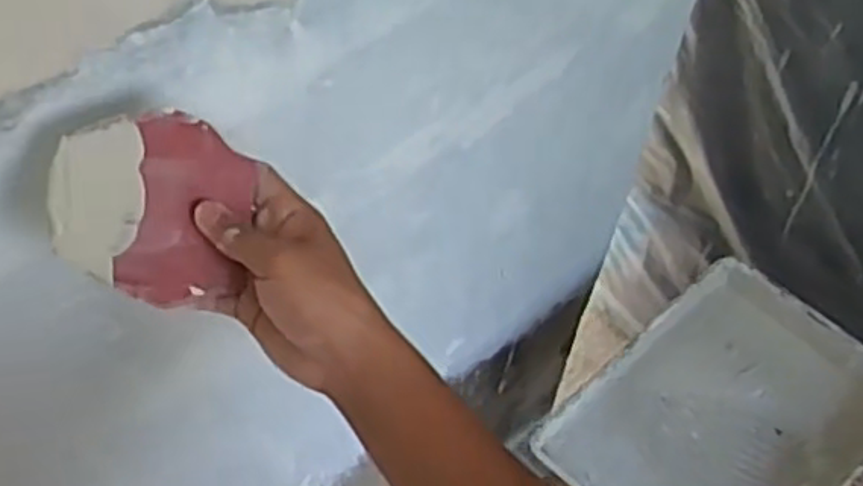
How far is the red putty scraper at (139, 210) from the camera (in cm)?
47.6
